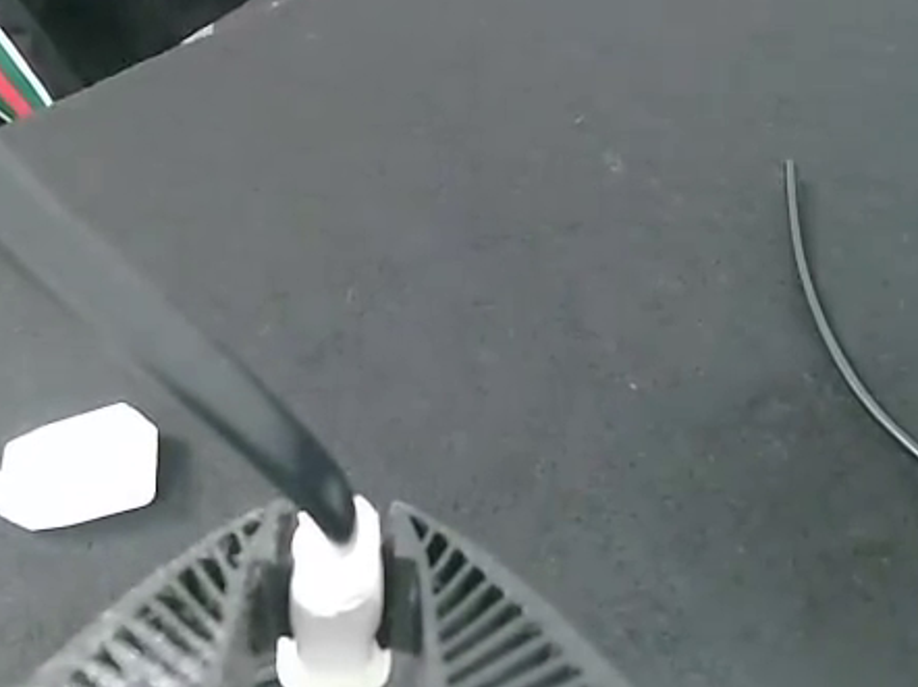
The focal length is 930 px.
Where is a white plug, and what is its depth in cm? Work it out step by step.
Position in the image: (335, 621)
Opposite edges: (289, 596), (383, 596)
Apparent size = 383 - 289 = 94 px
Physical size ~ 1.2 cm
Distance = focal length * physical size / apparent size = 930 * 1.2 / 94 = 11.9 cm
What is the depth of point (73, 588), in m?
0.288
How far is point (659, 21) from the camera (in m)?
0.338
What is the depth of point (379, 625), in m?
0.122
